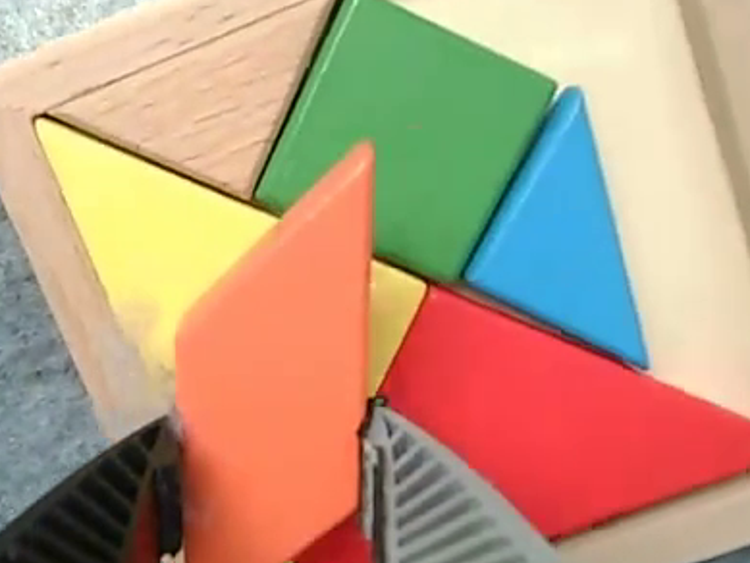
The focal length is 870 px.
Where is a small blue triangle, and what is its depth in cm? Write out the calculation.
Location: (546, 257)
Opposite edges: (471, 261), (613, 226)
Span in pixels = sqrt((613 - 471)^2 + (261 - 226)^2) = 146 px
Physical span ≈ 2.3 cm
Distance = focal length * physical span / span in pixels = 870 * 2.3 / 146 = 13.7 cm
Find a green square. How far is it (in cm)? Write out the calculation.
Location: (448, 110)
Opposite edges: (302, 92), (504, 187)
Span in pixels = sqrt((504 - 302)^2 + (187 - 92)^2) = 223 px
Physical span ≈ 3.5 cm
Distance = focal length * physical span / span in pixels = 870 * 3.5 / 223 = 13.7 cm
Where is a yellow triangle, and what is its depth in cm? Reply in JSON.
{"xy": [160, 236], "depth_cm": 14.0}
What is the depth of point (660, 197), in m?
0.143
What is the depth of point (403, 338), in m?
0.142
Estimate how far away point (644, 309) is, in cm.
14.7
